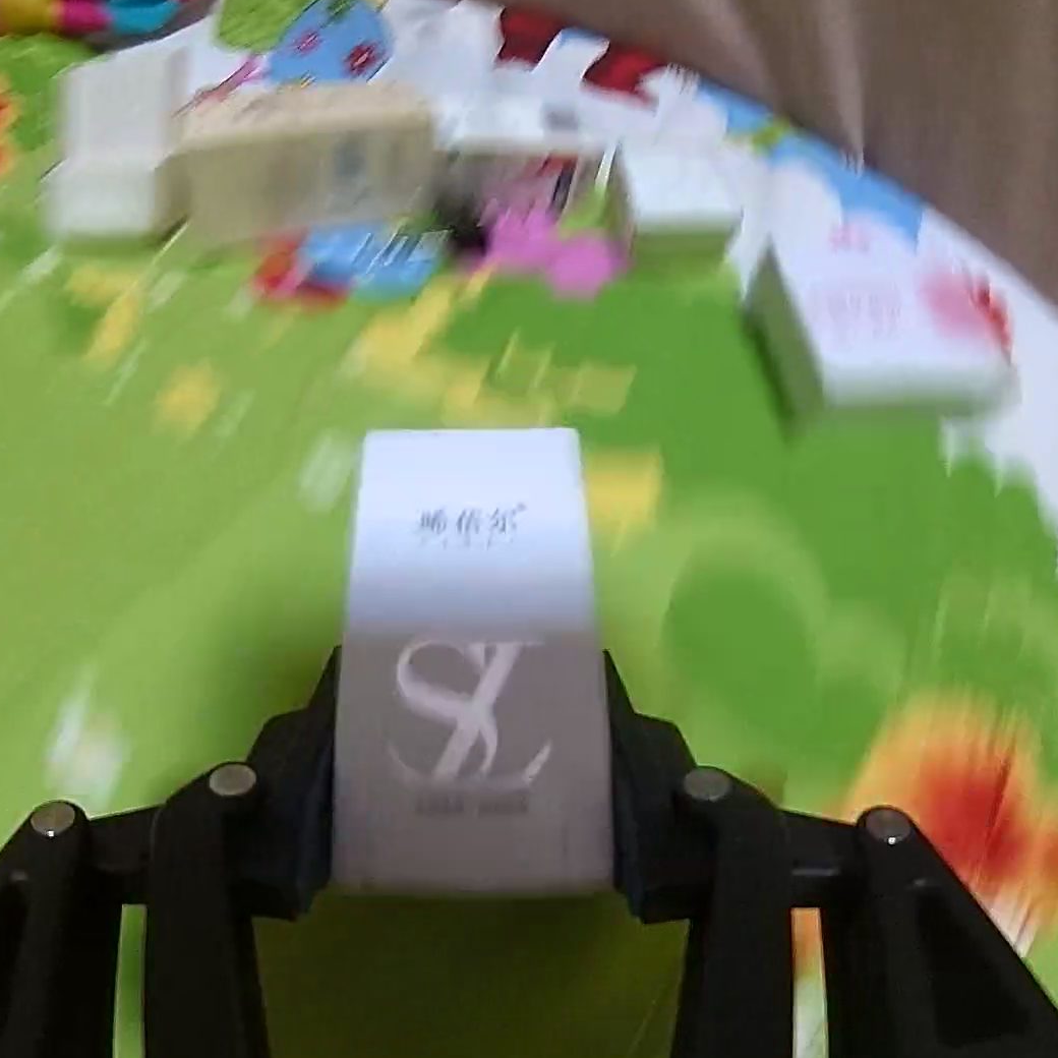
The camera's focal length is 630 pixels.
Please tell me the depth of the white box @ 472,671 as seen from the camera. Give it in centimeters. Leave out the unit.
9.7

